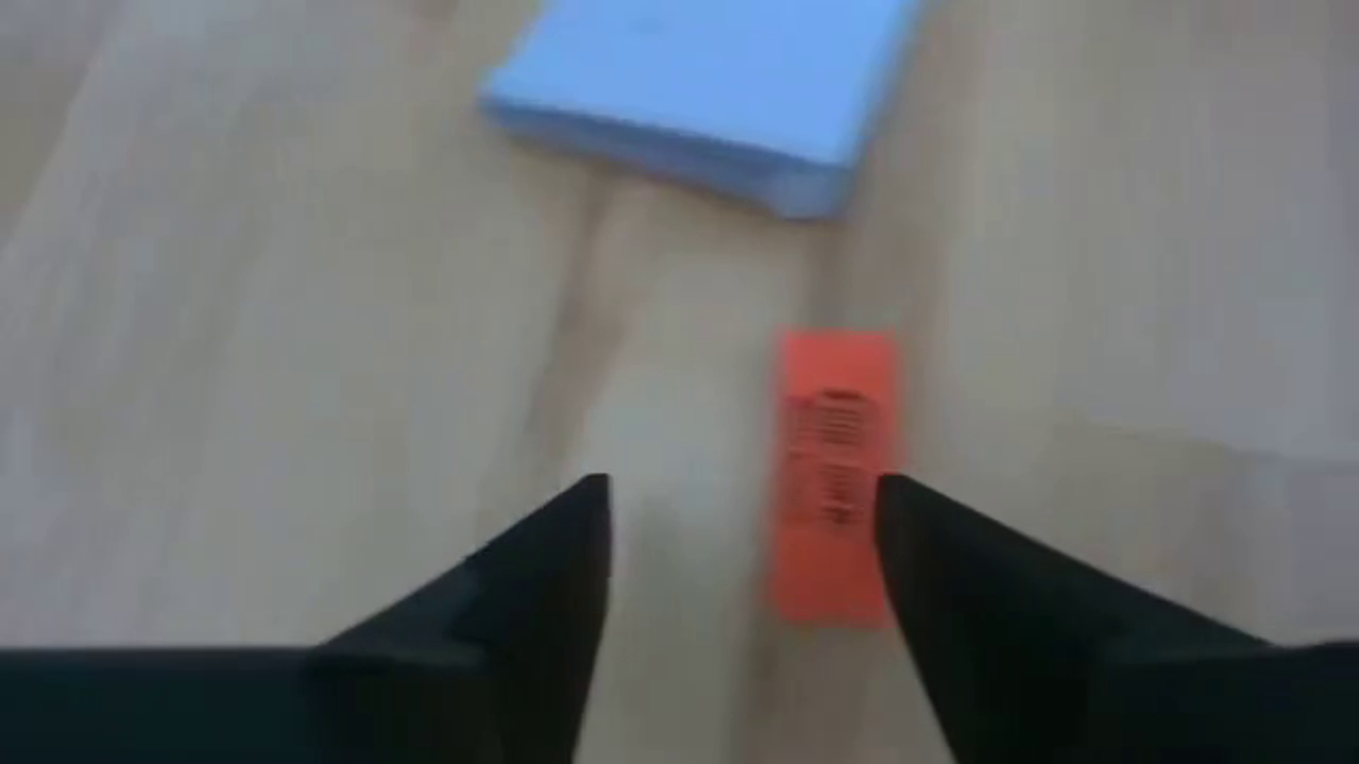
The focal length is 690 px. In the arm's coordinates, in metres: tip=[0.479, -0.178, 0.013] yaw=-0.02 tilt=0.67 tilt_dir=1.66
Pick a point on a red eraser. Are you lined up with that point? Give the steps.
Red eraser: at (835, 472)
Going straight down, the gripper lands at: (749, 518)
Offset right in the picture ≈ 0.015 m
Offset up in the picture ≈ 0.007 m
Picture right, in the arm's axes = (cos(yaw), sin(yaw)) = (cos(-0.02), sin(-0.02)) = (1.000, -0.020)
Picture up, in the arm's axes = (-sin(yaw), cos(yaw)) = (0.020, 1.000)
Move = offset right · picture right + offset up · picture up = 0.015 · (1.000, -0.020) + 0.007 · (0.020, 1.000) = (0.015, 0.007) m
Target = tip + move = (0.479, -0.178) + (0.015, 0.007) = (0.494, -0.171) m
Length of the move = √(0.015² + 0.007²) = 0.017 m
Lined up (within 0.02 m)? 0.017 < 0.02, so yes
